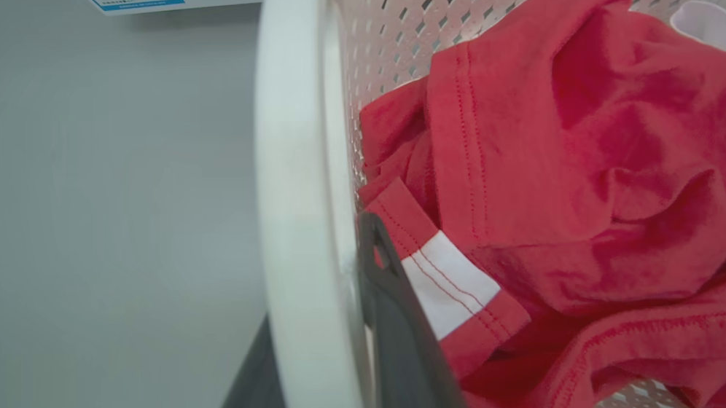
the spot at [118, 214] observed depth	26.5cm.
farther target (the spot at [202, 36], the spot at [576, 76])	The spot at [202, 36].
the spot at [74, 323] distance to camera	25.3cm.
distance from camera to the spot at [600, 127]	15.6cm.
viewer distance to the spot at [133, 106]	27.3cm.
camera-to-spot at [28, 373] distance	24.3cm.
